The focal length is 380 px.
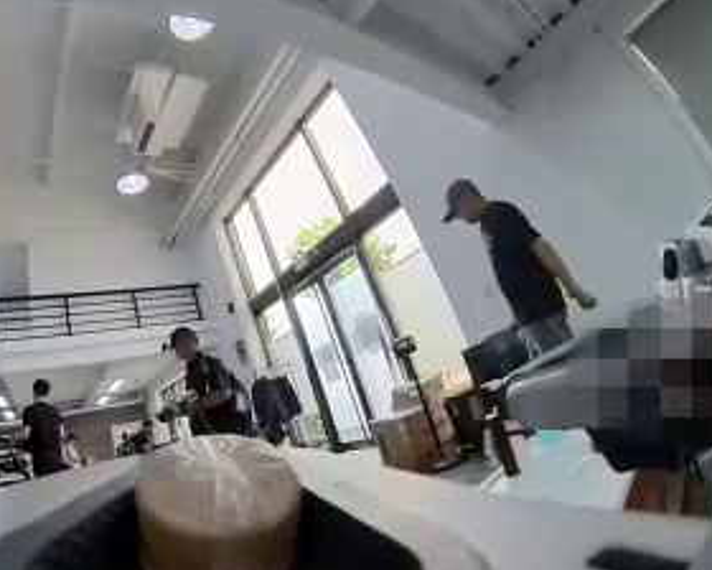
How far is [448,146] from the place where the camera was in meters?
3.721

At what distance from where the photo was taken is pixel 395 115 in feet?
13.183

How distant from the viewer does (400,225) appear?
14.585ft

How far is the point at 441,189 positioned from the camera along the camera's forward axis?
379.5cm

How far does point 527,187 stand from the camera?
3.335 metres

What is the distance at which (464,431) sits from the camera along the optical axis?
10.780 ft

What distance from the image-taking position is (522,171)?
11.004 ft

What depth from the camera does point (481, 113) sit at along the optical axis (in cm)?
362.7
